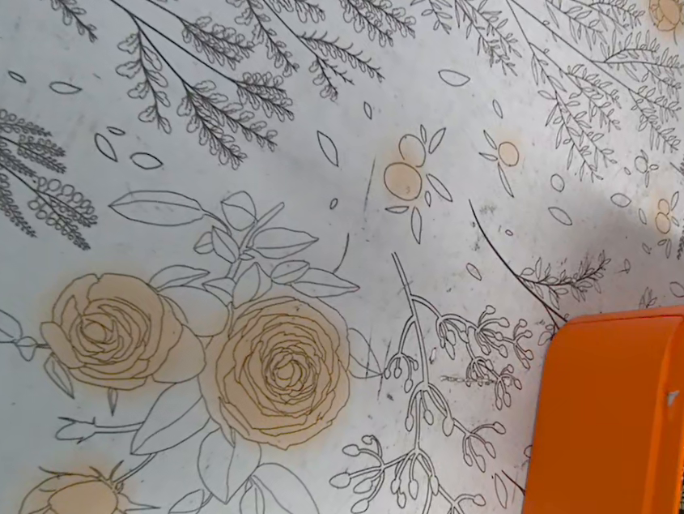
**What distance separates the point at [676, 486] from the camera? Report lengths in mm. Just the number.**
125

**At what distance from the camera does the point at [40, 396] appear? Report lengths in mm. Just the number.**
139

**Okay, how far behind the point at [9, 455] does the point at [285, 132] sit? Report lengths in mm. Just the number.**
31

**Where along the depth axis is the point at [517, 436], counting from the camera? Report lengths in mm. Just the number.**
176

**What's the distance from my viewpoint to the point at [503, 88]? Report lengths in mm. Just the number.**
194

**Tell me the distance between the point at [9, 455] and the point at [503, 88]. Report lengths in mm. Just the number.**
174

